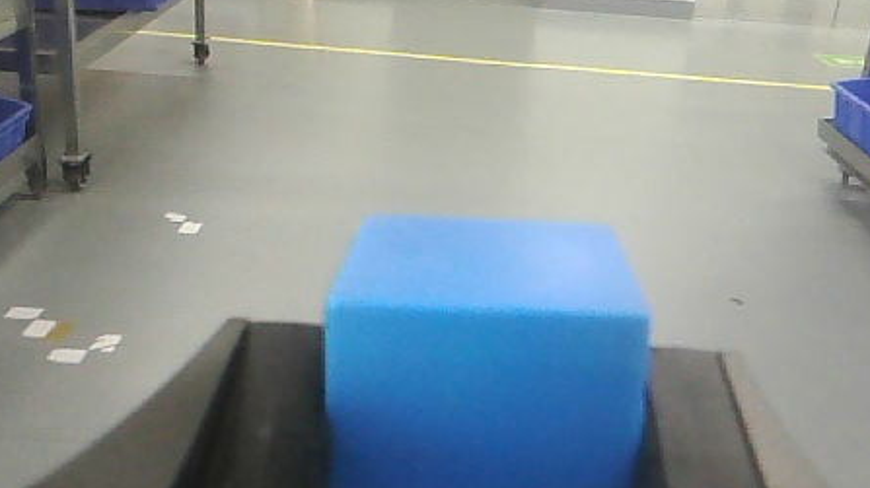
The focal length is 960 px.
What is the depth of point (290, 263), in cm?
234.3
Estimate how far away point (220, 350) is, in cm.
10.5
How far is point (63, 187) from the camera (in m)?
2.683
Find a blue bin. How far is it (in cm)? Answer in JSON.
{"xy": [867, 104], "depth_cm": 277.2}
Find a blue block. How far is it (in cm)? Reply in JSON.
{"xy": [487, 343], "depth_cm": 9.4}
